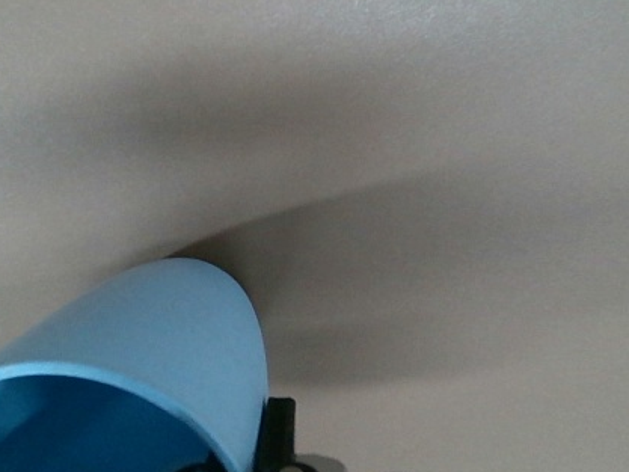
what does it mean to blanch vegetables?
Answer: boil them briefly, then chill in ice water
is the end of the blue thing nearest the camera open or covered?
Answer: it's open, and you can see into the hollow inside.
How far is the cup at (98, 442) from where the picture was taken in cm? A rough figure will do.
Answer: 18
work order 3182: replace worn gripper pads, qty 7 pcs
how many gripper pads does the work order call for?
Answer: it calls for 7 pcs.
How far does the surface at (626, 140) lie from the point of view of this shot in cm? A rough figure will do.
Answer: 19
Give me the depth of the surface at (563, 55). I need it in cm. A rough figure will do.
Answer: 18
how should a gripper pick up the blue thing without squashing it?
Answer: grip it gently and evenly on its sides, using only as much force as it takes to hold it.
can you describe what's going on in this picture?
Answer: a hollow, rounded blue object pokes in from the bottom left, with a small black part right next to it. the rest is a plain greyish-beige surface with soft shadows spreading across it.
